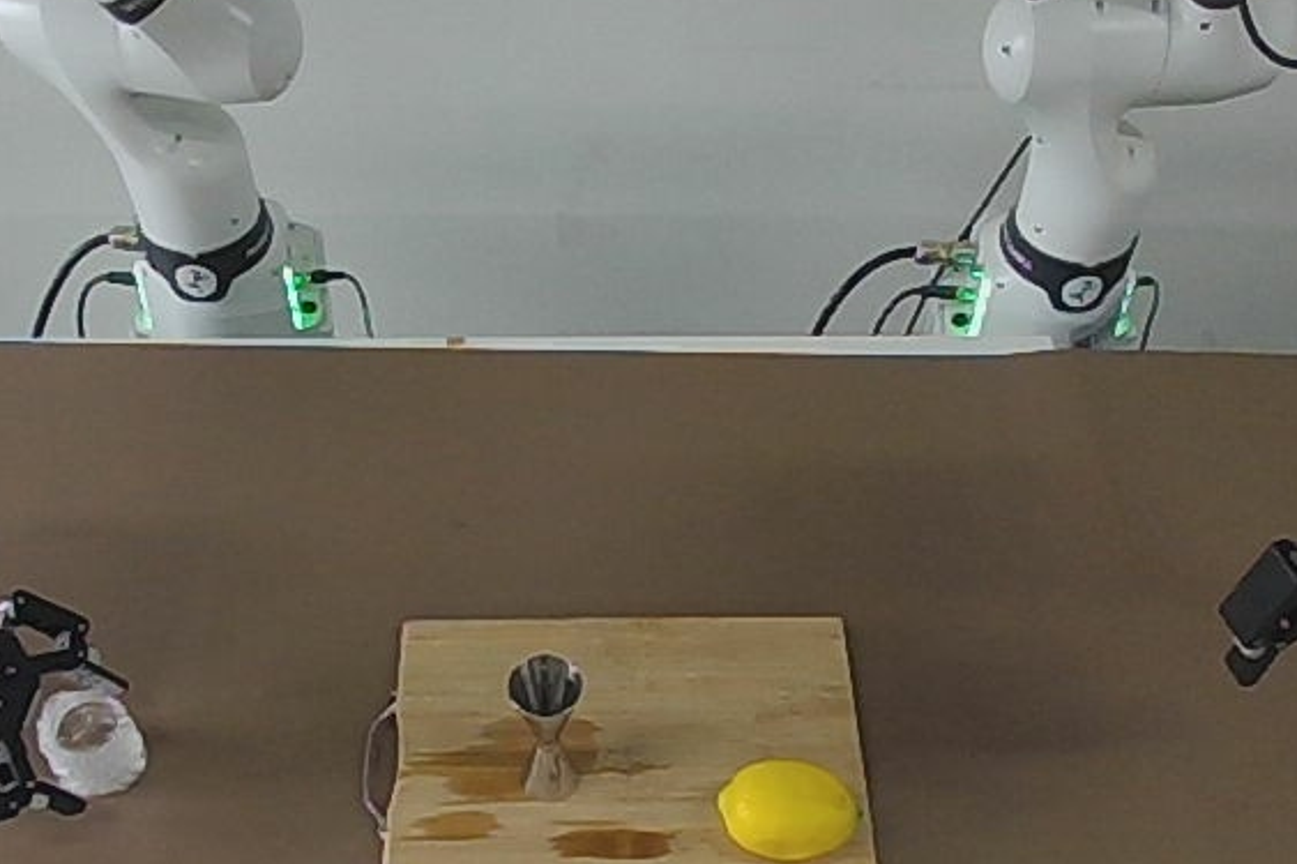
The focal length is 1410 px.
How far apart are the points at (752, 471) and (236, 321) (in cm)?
52.9
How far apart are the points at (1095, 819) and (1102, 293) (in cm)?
56.6
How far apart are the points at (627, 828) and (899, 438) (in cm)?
44.6
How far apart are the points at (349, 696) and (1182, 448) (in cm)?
71.3
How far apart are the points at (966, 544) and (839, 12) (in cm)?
84.9
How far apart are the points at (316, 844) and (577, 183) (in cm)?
116.1
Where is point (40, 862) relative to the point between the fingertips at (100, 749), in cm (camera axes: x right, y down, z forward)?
-2.9, 7.3, -3.2
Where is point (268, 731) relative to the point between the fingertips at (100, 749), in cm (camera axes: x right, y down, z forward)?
10.9, -1.0, 3.2
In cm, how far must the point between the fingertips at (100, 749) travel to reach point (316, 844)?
16.8
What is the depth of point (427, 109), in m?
1.77
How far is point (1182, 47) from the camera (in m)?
1.11
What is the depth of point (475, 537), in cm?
112.5
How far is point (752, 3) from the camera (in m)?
1.67
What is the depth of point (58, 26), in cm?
110.8
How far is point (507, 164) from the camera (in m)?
1.84
